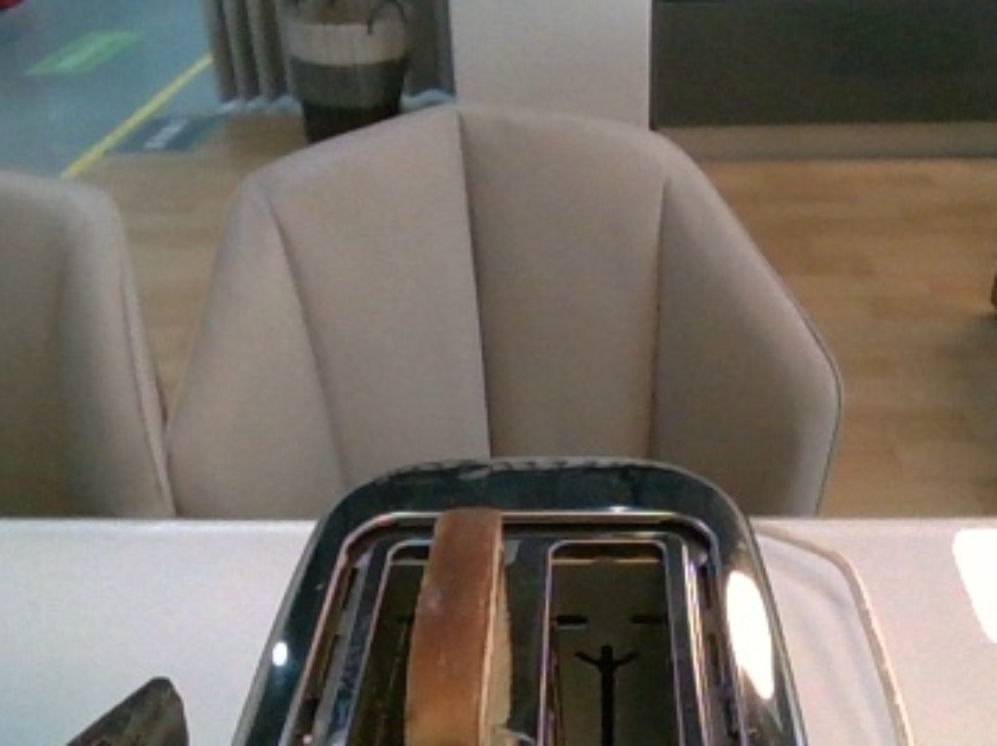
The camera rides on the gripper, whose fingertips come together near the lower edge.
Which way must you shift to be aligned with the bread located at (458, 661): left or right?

left

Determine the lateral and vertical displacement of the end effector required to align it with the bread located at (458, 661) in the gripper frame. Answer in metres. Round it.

0.03m left and 0.10m down

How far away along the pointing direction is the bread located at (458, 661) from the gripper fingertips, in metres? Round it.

0.14m

